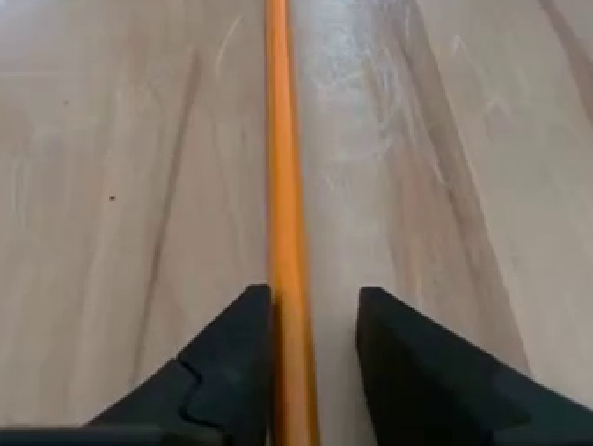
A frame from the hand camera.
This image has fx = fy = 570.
Operator: Compute the depth of pixel (x=453, y=53) in camera coordinates. Use a full sentence.
Robot: Pixel (x=453, y=53) has a depth from the camera of 18.0 centimetres.
Operator: Compute the depth of pixel (x=266, y=191) in camera coordinates. Use a full sentence.
Robot: Pixel (x=266, y=191) has a depth from the camera of 14.3 centimetres.
Operator: Compute the depth of pixel (x=108, y=327) in camera coordinates. Use a full sentence.
Robot: Pixel (x=108, y=327) has a depth from the camera of 11.8 centimetres.
Operator: Compute the depth of pixel (x=424, y=383) in camera coordinates. Use a full sentence.
Robot: Pixel (x=424, y=383) has a depth from the camera of 7.4 centimetres.
Operator: Compute the depth of pixel (x=129, y=284) in camera coordinates. Use a full sentence.
Robot: Pixel (x=129, y=284) has a depth from the camera of 12.5 centimetres.
Operator: Compute the depth of pixel (x=169, y=379) in camera coordinates. Use a full sentence.
Robot: Pixel (x=169, y=379) has a depth from the camera of 6.8 centimetres.
Operator: In three-dimensional space, how far apart are pixel (x=266, y=191) and pixel (x=92, y=265)? Use a full sentence.
Robot: The distance of pixel (x=266, y=191) from pixel (x=92, y=265) is about 4.6 centimetres.
